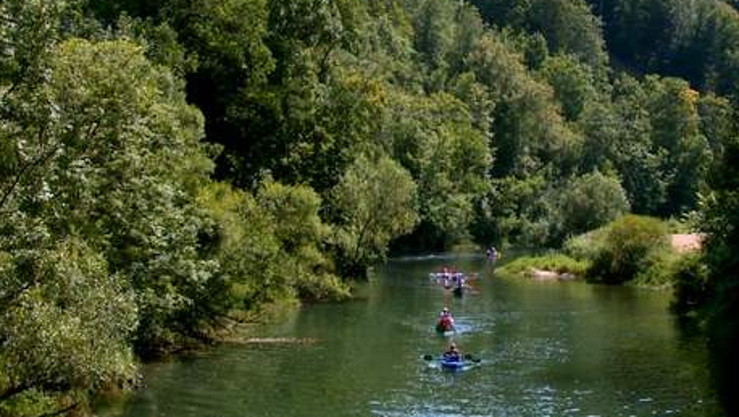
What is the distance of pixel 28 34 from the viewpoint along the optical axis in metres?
18.3

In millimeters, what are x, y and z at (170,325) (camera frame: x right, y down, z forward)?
(-5894, 3465, 32813)

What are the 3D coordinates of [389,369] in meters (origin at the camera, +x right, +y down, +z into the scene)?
(0.60, 4.69, 32.02)

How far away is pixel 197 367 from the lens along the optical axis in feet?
102

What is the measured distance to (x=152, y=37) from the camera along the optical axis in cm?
3915

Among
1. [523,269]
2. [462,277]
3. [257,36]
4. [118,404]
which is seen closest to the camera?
[118,404]

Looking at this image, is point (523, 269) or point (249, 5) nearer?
point (249, 5)

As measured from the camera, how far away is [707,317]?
3623 centimetres

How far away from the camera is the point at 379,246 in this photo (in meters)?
55.2

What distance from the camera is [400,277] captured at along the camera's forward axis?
202ft

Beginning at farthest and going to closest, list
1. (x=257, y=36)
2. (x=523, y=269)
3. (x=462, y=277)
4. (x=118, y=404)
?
(x=523, y=269) > (x=462, y=277) > (x=257, y=36) > (x=118, y=404)

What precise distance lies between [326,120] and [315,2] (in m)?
5.42

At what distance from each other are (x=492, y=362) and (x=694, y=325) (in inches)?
467

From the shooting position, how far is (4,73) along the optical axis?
1920 cm

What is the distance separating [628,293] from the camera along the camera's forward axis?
54.1 meters

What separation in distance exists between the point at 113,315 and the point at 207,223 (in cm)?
1351

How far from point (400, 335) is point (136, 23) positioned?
14.4 metres

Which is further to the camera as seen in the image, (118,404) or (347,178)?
(347,178)

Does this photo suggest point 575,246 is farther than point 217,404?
Yes

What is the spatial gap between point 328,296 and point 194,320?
1496 cm

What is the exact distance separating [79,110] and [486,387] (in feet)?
45.0

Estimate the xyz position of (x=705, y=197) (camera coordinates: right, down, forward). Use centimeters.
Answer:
(1266, -39, 4041)

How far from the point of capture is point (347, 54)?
57.6 metres
